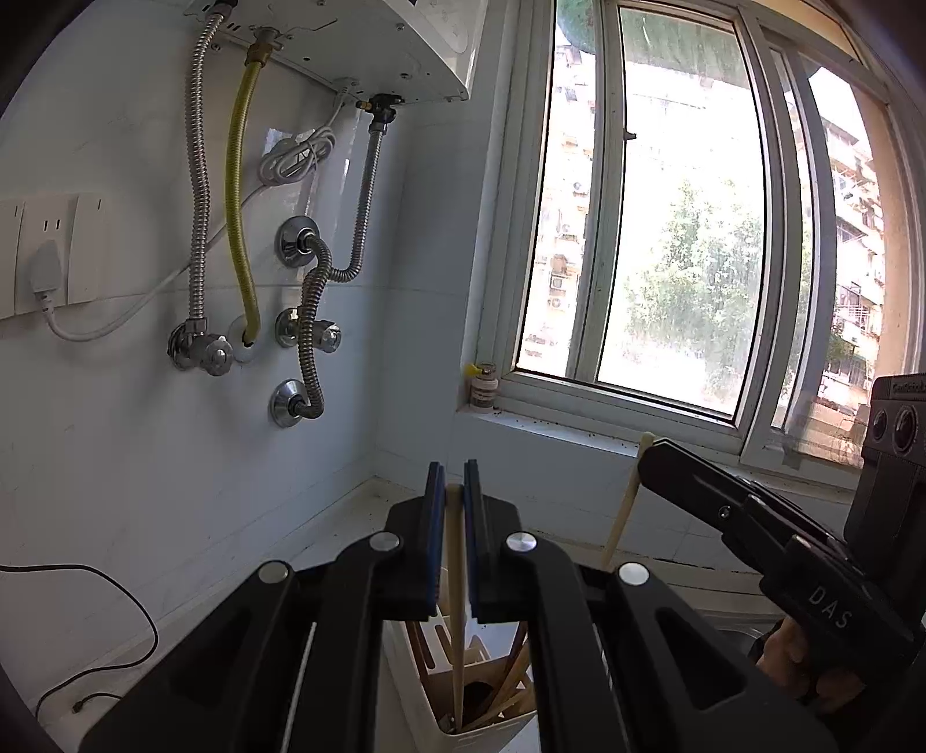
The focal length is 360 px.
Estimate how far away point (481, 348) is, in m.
0.61
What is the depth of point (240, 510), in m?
0.38
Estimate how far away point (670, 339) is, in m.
0.54
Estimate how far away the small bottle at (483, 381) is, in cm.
60.5
